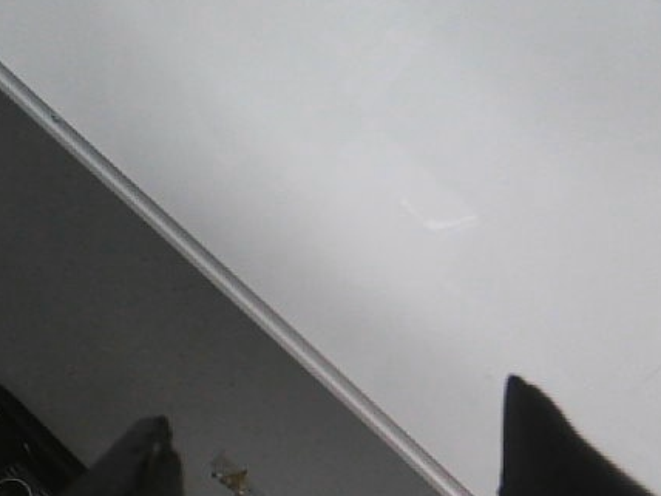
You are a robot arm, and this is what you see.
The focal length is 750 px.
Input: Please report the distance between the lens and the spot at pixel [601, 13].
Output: approx. 29.2 cm
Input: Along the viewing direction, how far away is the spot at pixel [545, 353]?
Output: approx. 37.7 cm
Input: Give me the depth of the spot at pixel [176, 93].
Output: approx. 42.1 cm
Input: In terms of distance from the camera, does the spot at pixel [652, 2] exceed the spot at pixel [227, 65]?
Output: no
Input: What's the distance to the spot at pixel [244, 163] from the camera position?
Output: approx. 41.9 cm
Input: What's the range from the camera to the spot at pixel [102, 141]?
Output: approx. 46.7 cm
